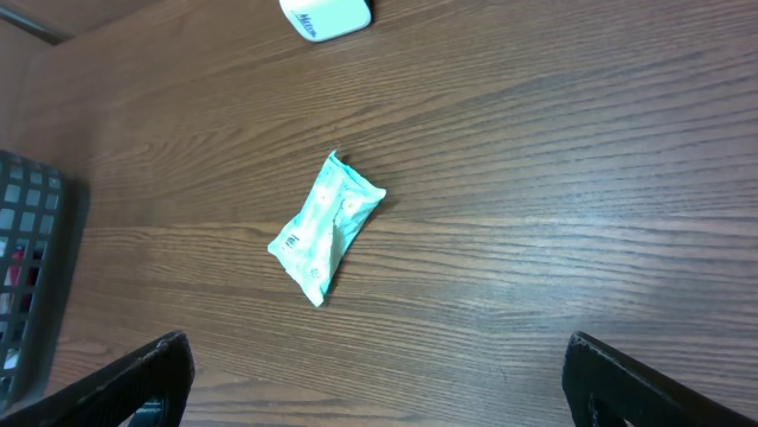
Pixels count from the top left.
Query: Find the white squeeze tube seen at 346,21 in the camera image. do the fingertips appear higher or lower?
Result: lower
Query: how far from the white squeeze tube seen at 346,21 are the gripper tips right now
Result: ~39.7 cm
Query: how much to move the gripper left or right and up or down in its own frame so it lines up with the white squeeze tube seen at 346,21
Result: left by 3.4 cm and up by 8.6 cm
